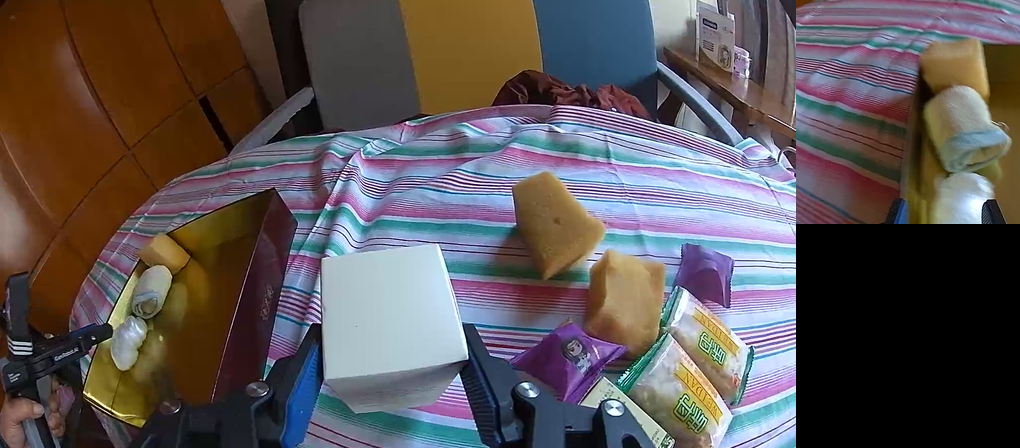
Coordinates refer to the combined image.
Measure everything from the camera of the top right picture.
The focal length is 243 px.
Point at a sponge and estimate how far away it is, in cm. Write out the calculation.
Position in the image: (955, 62)
Endpoints: (921, 74), (986, 69)
Apparent size = √((986 − 921)² + (74 − 69)²) = 65 px
Actual size ≈ 6.0 cm
Distance = focal length × actual size / apparent size = 243 × 6.0 / 65 = 22.4 cm
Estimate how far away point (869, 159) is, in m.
0.218
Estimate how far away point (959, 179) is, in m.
0.159
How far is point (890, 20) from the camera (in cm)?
38.5
